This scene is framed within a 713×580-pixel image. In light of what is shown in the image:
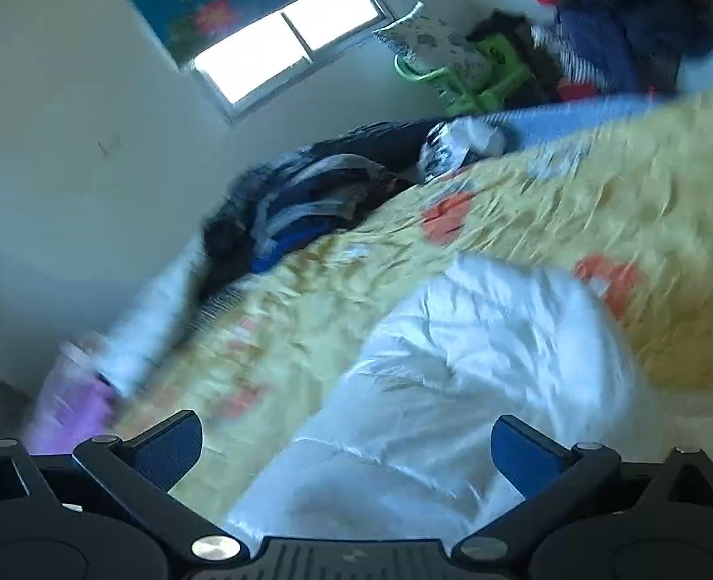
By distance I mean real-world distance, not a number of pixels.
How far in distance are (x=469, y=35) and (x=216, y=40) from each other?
1.375m

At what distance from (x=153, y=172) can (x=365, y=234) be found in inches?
65.21

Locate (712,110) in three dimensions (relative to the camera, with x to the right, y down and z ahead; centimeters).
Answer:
(47.3, -24.2, 43.4)

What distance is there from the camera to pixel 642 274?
1.100 feet

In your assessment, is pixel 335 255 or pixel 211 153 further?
pixel 211 153

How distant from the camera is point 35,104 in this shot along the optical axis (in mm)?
1697

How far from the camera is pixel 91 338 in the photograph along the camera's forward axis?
1.550 meters

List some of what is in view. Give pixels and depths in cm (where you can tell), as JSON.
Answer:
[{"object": "bedspread", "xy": [664, 216], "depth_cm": 36.7}, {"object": "window", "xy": [290, 45]}]

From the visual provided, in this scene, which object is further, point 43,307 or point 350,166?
point 43,307

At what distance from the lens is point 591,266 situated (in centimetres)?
38.9

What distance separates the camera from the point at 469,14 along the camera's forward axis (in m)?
2.406

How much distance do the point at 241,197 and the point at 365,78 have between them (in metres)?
1.468

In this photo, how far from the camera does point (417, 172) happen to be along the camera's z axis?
3.363ft

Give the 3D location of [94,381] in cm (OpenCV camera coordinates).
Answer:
(-67.1, 23.0, 102.1)

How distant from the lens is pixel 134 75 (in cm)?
186.6

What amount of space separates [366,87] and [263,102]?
557mm

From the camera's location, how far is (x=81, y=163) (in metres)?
1.868

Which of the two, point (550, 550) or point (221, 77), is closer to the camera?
point (550, 550)
